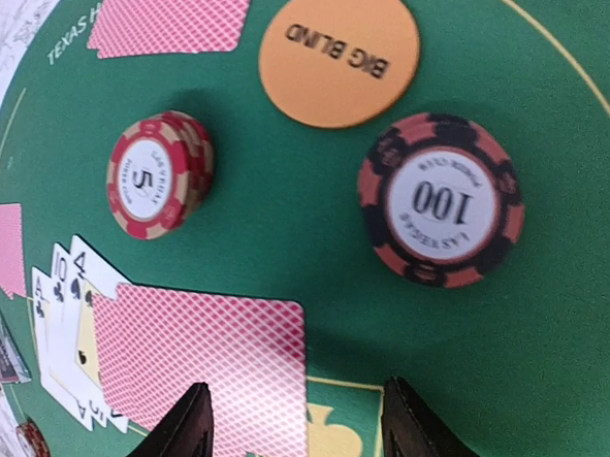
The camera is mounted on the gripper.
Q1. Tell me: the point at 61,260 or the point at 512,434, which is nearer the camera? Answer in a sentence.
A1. The point at 61,260 and the point at 512,434 differ in depth, and the closer of them is the point at 512,434.

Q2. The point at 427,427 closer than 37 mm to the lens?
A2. No

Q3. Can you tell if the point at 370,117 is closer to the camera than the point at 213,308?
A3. Yes

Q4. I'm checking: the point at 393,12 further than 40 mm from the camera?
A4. Yes

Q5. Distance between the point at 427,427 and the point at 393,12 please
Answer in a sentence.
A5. The distance of the point at 427,427 from the point at 393,12 is about 108 mm.

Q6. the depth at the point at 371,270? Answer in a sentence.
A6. The point at 371,270 lies at roughly 98 mm from the camera.

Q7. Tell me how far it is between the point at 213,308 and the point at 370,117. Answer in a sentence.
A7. The distance from the point at 213,308 to the point at 370,117 is 81 mm.

